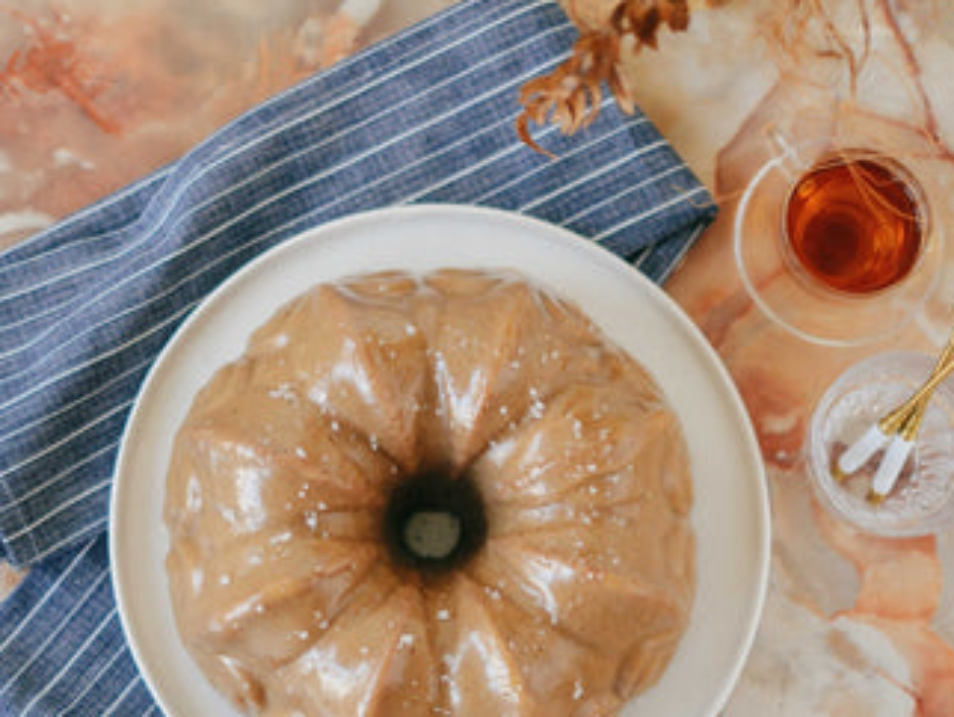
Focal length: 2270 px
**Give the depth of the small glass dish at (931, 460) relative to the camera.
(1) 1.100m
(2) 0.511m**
1

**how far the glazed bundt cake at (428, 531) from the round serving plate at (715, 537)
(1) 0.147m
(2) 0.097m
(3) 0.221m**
1

